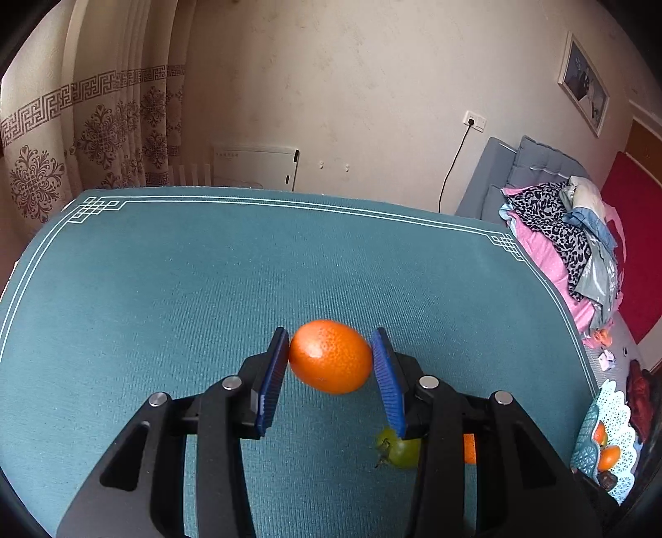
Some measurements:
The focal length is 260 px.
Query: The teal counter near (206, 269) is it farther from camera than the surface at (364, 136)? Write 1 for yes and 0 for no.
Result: 0
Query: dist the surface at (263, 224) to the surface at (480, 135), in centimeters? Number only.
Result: 159.2
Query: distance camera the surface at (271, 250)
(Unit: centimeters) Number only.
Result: 24.0
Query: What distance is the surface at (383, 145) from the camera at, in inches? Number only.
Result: 47.8
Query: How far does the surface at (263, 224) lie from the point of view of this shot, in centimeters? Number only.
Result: 26.5
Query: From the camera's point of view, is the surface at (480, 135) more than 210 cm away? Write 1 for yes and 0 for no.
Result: 0
